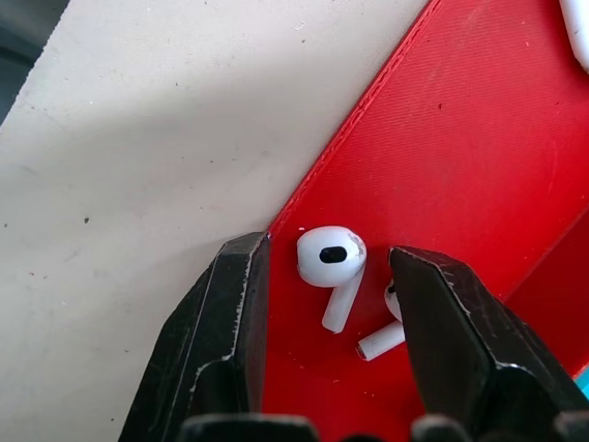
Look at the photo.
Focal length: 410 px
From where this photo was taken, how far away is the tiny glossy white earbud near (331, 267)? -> 4.0 inches
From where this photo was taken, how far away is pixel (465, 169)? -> 4.2 inches
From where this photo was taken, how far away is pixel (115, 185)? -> 4.0 inches
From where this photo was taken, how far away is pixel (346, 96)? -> 3.9 inches
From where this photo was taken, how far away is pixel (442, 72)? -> 3.9 inches
